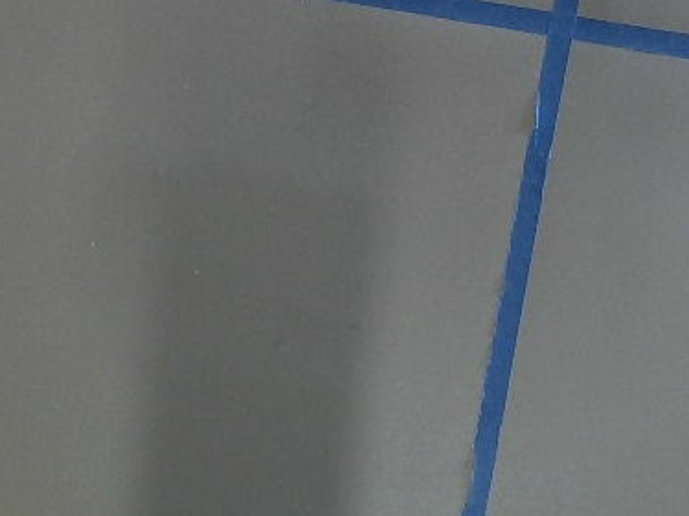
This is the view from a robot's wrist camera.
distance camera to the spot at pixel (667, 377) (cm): 34.7
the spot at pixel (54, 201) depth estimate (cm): 37.1
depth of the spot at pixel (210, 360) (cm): 36.8
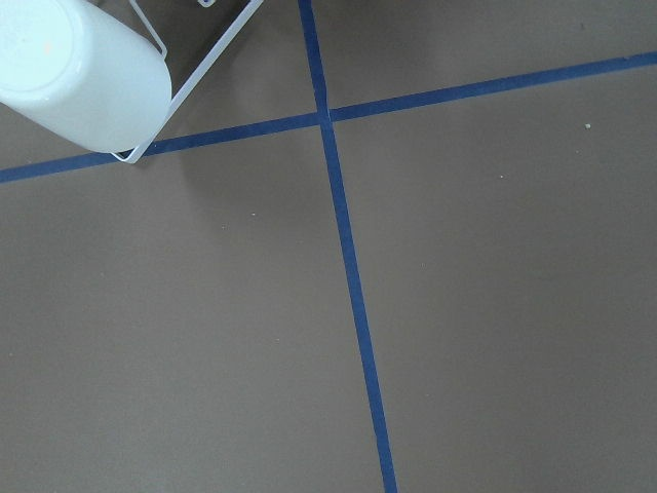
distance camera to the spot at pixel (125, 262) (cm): 37.0
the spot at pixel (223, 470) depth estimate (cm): 37.9
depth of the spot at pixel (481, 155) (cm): 36.5
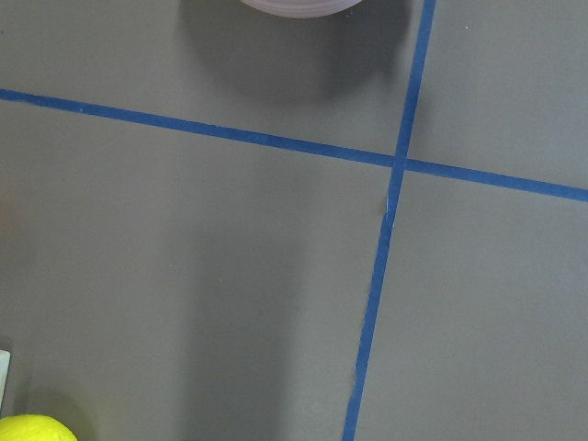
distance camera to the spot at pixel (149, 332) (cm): 37.3
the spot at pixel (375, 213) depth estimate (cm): 36.4
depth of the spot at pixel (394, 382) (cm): 35.7
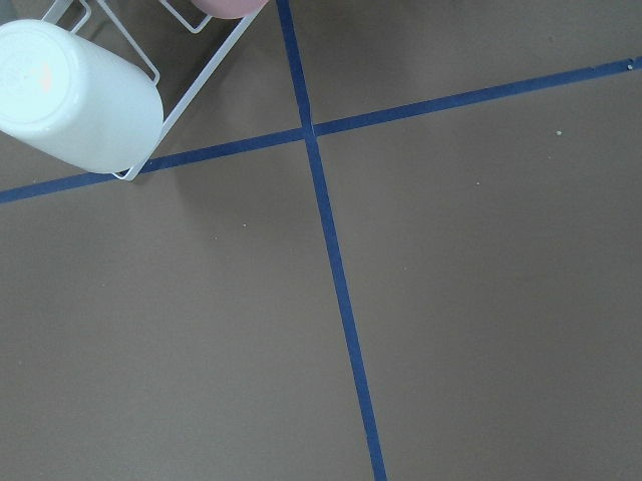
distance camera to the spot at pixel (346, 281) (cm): 38.2
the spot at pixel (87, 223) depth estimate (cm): 38.4
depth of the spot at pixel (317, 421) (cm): 38.6
